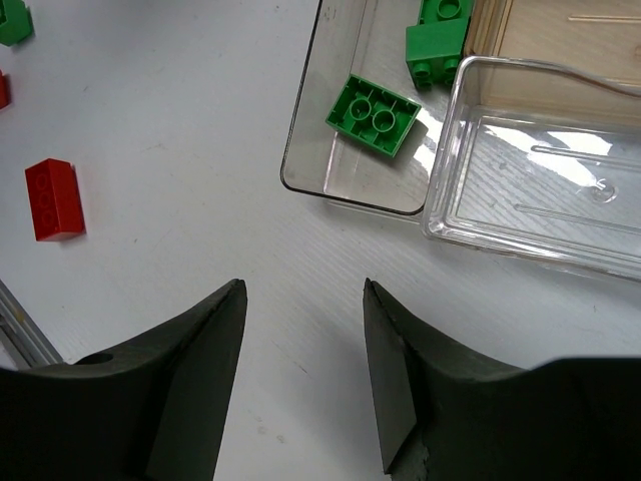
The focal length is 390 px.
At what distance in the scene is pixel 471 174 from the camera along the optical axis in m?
0.23

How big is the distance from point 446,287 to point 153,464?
192mm

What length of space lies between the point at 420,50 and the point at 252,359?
22.1 cm

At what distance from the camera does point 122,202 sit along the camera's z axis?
1.058 ft

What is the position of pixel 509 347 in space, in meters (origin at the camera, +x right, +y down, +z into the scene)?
(0.106, 0.057, 0.220)

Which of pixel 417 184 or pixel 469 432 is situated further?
pixel 417 184

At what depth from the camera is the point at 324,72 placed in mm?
222

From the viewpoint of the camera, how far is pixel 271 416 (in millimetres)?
272

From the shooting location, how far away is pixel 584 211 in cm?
20.8

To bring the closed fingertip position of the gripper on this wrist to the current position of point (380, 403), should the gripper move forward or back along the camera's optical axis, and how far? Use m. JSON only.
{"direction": "back", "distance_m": 0.039}

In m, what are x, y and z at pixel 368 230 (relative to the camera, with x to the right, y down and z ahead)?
(0.030, -0.010, 0.250)

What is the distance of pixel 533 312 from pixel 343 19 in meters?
0.20

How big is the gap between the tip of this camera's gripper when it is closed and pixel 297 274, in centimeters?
11.7

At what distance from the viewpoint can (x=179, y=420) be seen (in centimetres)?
8.0

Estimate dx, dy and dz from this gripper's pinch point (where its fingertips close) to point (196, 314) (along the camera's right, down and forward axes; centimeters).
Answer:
(-2.7, 0.2, -4.3)

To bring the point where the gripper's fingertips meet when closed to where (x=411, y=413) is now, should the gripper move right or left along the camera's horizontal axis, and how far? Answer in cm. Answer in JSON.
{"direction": "right", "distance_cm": 2.3}

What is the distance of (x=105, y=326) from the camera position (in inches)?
12.91

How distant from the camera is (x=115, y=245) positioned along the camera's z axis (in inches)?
12.78

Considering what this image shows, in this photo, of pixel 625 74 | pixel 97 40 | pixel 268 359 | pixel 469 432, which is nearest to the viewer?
pixel 469 432

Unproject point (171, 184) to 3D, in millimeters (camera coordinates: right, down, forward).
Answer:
(-116, -48, 305)

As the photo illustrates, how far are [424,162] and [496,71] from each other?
0.249ft

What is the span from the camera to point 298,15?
0.883 feet

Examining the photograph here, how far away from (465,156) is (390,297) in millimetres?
140

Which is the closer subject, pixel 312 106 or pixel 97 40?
pixel 312 106

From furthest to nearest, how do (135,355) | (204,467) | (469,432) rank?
(204,467), (135,355), (469,432)

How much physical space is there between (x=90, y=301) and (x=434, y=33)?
32.9cm

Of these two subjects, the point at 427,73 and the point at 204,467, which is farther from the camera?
the point at 427,73
